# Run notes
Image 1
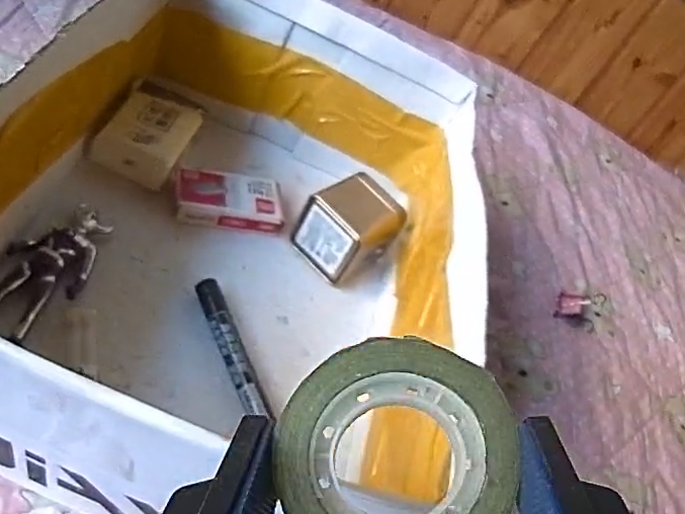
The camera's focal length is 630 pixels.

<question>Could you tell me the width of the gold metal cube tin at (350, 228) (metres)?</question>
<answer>0.068m</answer>
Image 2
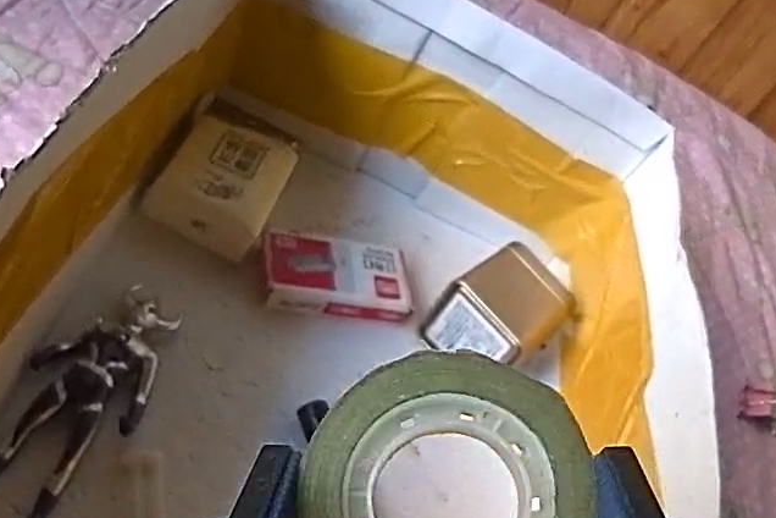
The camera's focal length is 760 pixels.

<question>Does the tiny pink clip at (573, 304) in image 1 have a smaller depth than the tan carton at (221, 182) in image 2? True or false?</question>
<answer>False</answer>
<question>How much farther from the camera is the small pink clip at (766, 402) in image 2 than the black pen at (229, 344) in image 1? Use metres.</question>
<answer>0.134m</answer>
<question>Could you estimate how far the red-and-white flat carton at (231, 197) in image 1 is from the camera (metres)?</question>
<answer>0.383m</answer>
